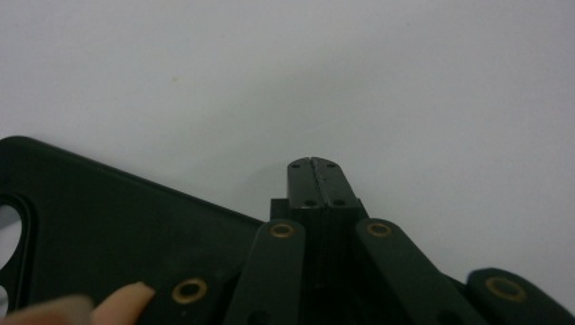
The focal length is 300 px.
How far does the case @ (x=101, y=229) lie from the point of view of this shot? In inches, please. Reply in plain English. 3.8 in or so.
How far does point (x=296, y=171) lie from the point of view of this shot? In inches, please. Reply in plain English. 3.6 in or so.
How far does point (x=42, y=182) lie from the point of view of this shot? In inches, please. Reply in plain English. 4.7 in or so.
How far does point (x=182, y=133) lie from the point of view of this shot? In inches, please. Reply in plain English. 5.2 in or so.
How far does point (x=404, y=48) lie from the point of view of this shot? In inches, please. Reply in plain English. 5.5 in or so.
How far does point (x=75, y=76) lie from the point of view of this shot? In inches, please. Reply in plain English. 6.0 in or so.
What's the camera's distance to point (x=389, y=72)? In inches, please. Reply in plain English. About 5.3 in from the camera.
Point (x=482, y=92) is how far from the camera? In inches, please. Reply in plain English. Depth: 5.0 in.
